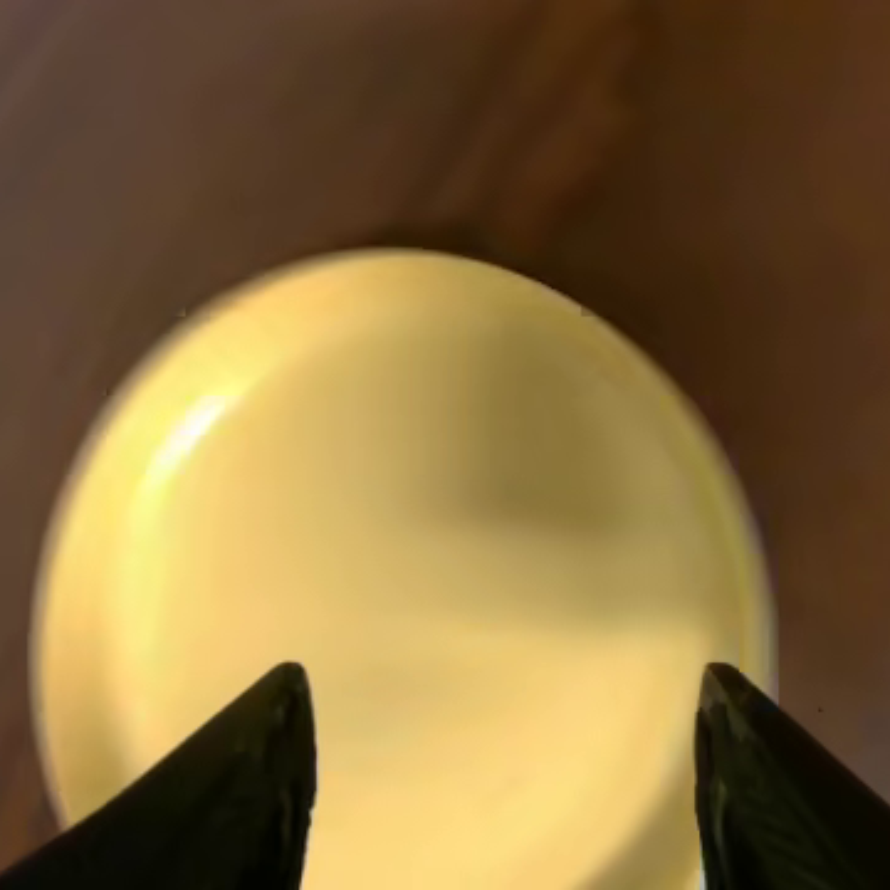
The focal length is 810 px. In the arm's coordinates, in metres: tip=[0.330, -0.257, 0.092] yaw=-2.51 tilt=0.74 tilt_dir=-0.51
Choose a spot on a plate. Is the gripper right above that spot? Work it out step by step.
Plate: pixel (399, 495)
Spot straight below the gripper: (642, 686)
Offset right in the image: about -0.062 m
Offset up in the image: about 0.047 m
Image right, in the arm's axes = (cos(yaw), sin(yaw)) = (cos(-2.51), sin(-2.51)) = (-0.807, -0.590)
Image up, in the arm's axes = (-sin(yaw), cos(yaw)) = (0.590, -0.807)
Move = offset right * image right + offset up * image up = -0.062 * (-0.807, -0.590) + 0.047 * (0.590, -0.807) = (0.078, -0.001) m
Target = tip + move = (0.330, -0.257) + (0.078, -0.001) = (0.408, -0.258) m
Distance to move = sqrt(0.078^2 + (-0.001)^2) = 0.078 m
Lined up (within 0.02 m)? 0.078 >= 0.02, so no
